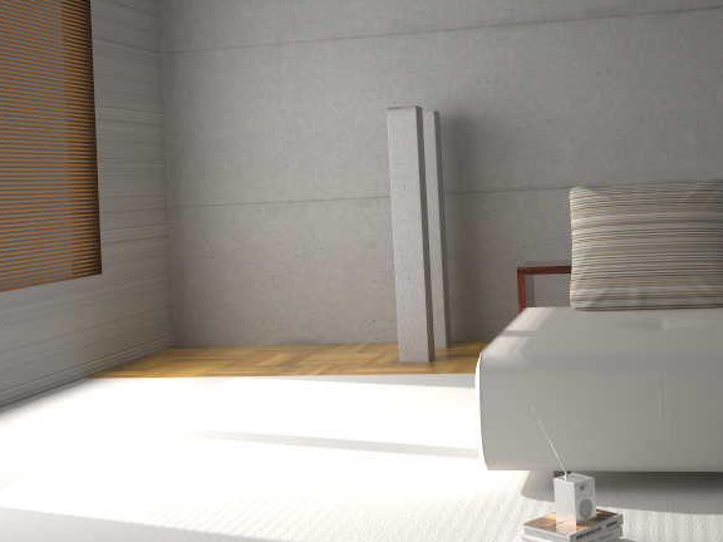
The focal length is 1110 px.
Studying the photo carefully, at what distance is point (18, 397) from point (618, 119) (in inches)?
173

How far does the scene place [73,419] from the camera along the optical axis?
20.3ft

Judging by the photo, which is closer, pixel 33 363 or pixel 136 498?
pixel 136 498

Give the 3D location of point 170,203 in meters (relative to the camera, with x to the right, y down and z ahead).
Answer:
(-1.50, -0.53, 8.80)

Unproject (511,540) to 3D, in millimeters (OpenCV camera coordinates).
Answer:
(490, 868, 3696)

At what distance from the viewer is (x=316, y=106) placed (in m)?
8.42

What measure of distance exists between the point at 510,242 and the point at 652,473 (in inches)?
152

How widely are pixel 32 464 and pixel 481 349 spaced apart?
3.51 m

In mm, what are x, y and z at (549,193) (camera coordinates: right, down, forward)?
(1365, -560, 8006)

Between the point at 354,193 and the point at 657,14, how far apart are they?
2.59 metres

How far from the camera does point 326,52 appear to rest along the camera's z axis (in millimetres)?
8362

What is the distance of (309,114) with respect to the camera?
8438 mm

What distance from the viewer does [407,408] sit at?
5921mm

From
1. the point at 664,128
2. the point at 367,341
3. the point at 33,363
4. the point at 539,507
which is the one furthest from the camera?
the point at 367,341

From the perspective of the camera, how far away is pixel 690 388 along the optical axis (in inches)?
157

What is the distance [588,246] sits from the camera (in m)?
5.41

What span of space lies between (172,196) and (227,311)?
1.01 meters

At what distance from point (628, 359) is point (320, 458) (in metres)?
1.53

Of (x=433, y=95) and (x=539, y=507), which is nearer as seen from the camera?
(x=539, y=507)

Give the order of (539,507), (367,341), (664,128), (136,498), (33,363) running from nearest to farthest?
(539,507), (136,498), (33,363), (664,128), (367,341)

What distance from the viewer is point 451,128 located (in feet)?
26.8

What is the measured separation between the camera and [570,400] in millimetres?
4105

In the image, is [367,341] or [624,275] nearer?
[624,275]
